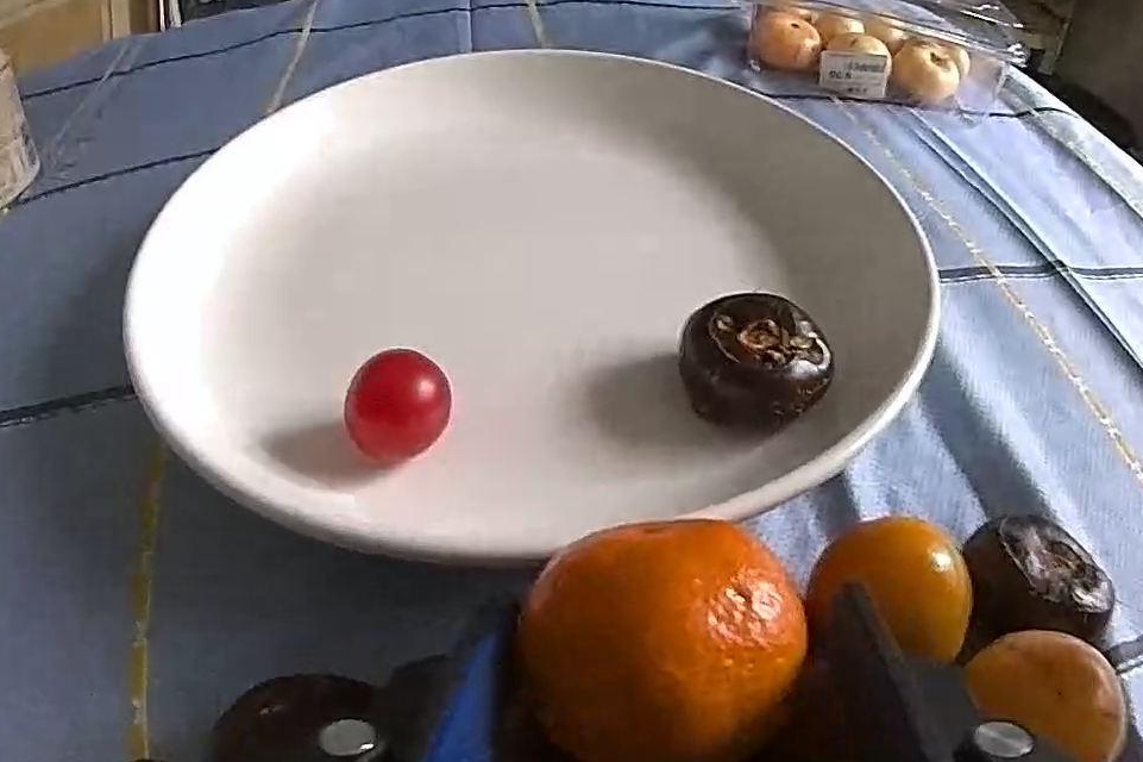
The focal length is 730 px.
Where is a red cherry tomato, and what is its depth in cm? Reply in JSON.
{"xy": [399, 404], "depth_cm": 16.1}
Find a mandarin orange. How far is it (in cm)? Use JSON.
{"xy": [664, 644], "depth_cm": 9.6}
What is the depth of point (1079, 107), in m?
1.326
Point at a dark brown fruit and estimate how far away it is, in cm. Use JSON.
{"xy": [755, 362], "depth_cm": 18.4}
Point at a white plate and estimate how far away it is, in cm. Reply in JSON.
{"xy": [533, 174], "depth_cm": 27.7}
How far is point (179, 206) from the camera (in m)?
0.197
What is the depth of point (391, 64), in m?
0.361
